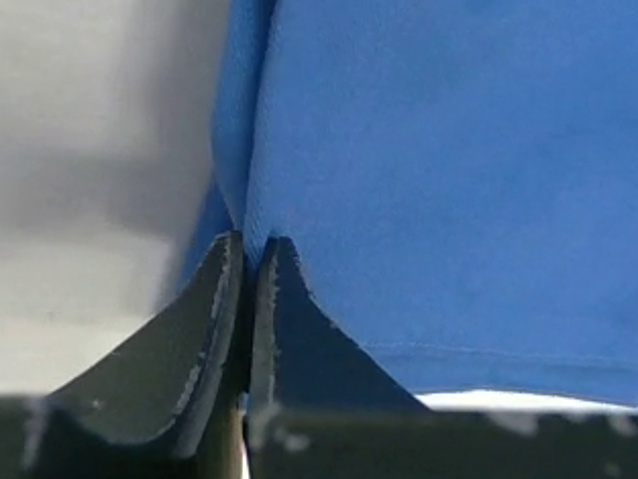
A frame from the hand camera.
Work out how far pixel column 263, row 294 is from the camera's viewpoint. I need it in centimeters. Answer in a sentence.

From the lens, pixel column 263, row 294 is about 11.1 cm away.

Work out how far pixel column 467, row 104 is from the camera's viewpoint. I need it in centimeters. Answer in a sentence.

From the lens, pixel column 467, row 104 is about 21.5 cm away.

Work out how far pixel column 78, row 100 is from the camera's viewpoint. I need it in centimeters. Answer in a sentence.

From the lens, pixel column 78, row 100 is about 16.9 cm away.

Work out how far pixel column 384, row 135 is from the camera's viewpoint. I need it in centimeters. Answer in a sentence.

From the lens, pixel column 384, row 135 is about 20.3 cm away.

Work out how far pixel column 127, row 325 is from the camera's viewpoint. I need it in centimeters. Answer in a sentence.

From the lens, pixel column 127, row 325 is about 20.2 cm away.

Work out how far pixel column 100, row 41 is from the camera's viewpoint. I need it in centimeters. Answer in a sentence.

From the lens, pixel column 100, row 41 is about 16.5 cm away.

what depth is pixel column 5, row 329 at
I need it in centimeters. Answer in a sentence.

The depth of pixel column 5, row 329 is 18.5 cm.

